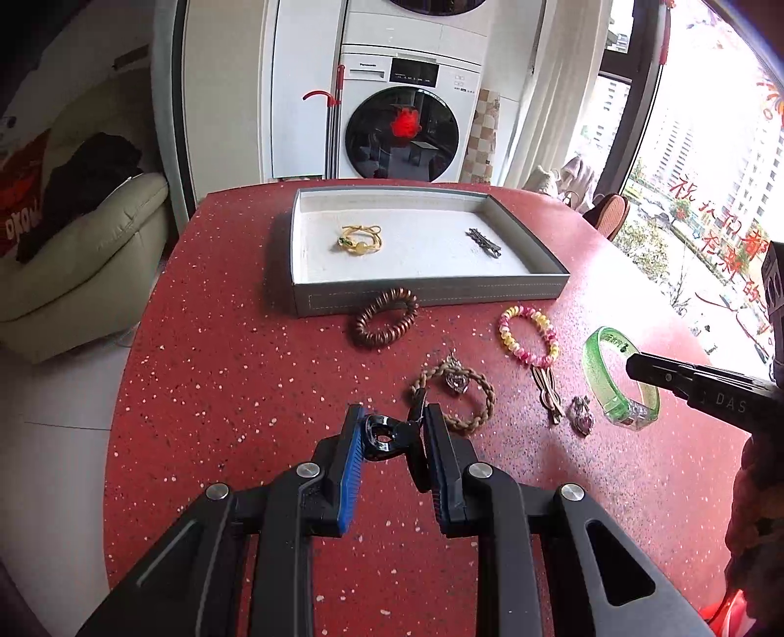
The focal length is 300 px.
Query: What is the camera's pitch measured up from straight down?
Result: 45°
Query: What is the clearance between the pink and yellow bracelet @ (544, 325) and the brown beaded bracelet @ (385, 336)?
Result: 8.0 cm
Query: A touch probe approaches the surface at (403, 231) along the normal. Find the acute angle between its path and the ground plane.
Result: 89°
